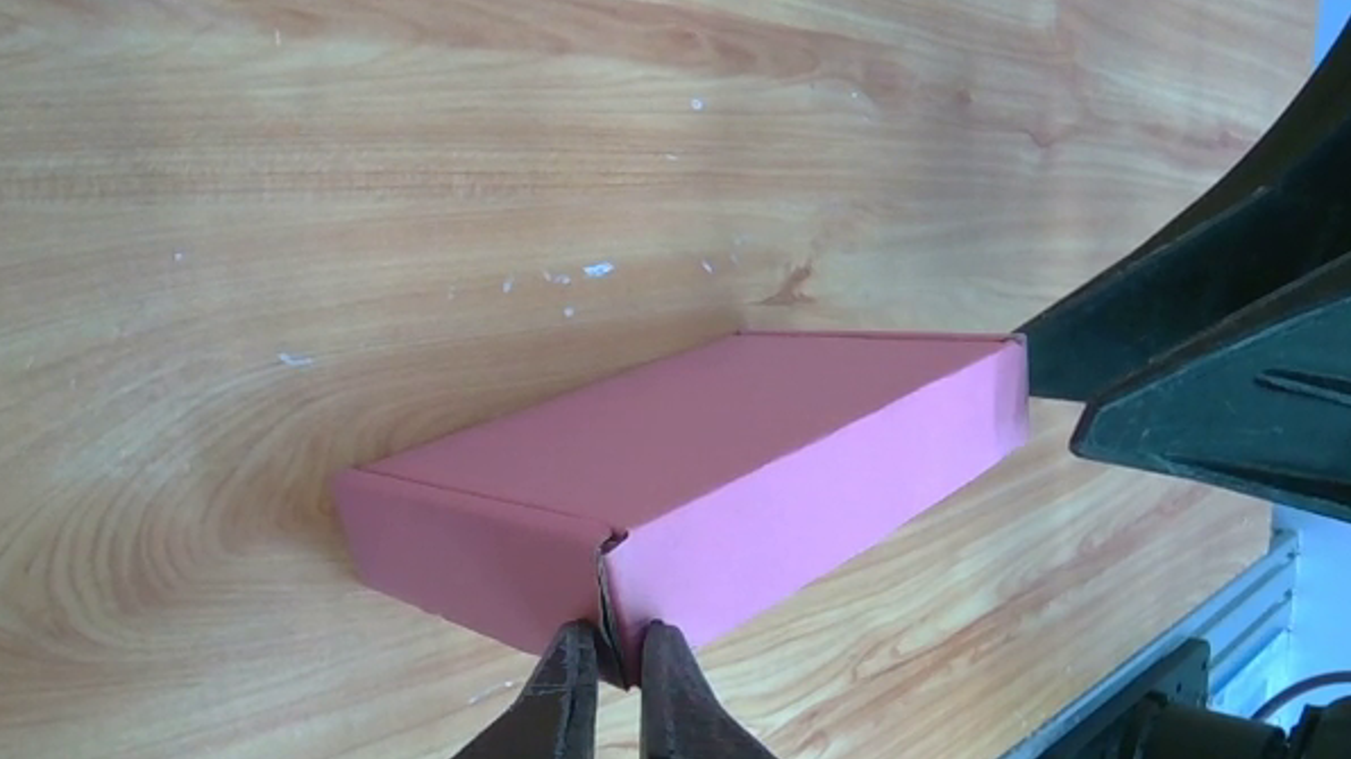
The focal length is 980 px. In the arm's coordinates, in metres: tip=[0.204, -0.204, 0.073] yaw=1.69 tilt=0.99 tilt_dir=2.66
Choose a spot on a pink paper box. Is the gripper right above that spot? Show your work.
Pink paper box: pixel (665, 497)
Where the gripper would land: (383, 573)
Offset right in the image ~ 0.008 m
Offset up in the image ~ 0.022 m
Image right, in the arm's axes = (cos(yaw), sin(yaw)) = (cos(1.69), sin(1.69)) = (-0.119, 0.993)
Image up, in the arm's axes = (-sin(yaw), cos(yaw)) = (-0.993, -0.119)
Move = offset right * image right + offset up * image up = 0.008 * (-0.119, 0.993) + 0.022 * (-0.993, -0.119) = (-0.023, 0.005) m
Goal = tip + move = (0.204, -0.204) + (-0.023, 0.005) = (0.181, -0.199) m
Length of the move = sqrt((-0.023)**2 + 0.005**2) = 0.024 m
Lined up (within 0.02 m)? 0.024 >= 0.02, so no
